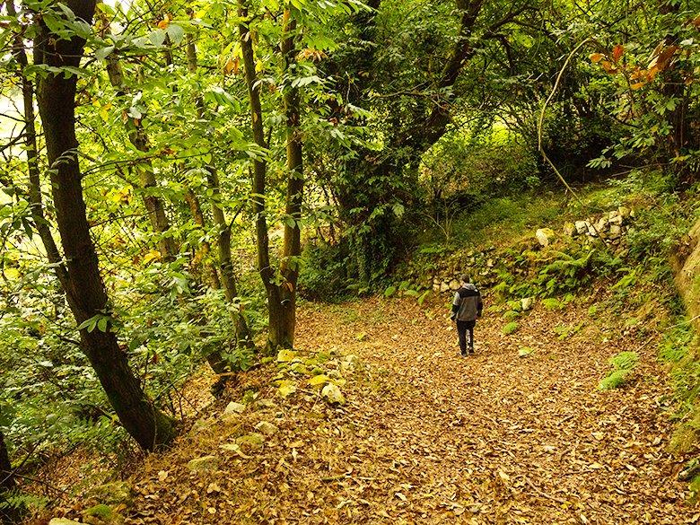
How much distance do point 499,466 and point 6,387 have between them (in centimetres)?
552

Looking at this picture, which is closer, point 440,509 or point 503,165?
point 440,509

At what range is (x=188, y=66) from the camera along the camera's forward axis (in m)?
7.22

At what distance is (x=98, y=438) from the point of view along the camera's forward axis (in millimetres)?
4996

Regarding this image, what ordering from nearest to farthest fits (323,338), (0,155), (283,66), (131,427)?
(131,427) < (283,66) < (0,155) < (323,338)

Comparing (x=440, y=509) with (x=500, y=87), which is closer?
(x=440, y=509)

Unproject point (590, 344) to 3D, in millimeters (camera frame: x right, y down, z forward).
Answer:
(4864, 1648, 8797)

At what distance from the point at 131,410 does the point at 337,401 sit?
286 cm

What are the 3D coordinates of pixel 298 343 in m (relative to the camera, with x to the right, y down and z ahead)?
(-1.37, 2.15, 11.59)

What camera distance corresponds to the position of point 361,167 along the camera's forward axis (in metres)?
14.2

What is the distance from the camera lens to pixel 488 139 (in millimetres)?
16125

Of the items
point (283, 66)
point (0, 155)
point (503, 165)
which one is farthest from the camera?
point (503, 165)

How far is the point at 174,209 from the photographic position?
8.70 meters

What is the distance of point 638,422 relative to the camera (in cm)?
584

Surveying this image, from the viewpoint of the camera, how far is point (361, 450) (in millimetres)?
5391

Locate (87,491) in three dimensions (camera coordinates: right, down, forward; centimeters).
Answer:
(-252, 219, 418)

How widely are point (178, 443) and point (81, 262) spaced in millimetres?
2485

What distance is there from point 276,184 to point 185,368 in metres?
6.95

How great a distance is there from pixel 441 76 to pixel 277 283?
9417mm

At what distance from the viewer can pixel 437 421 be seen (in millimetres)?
6656

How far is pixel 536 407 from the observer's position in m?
7.02

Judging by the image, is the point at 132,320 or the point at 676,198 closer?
the point at 132,320

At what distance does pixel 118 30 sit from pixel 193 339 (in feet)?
11.0
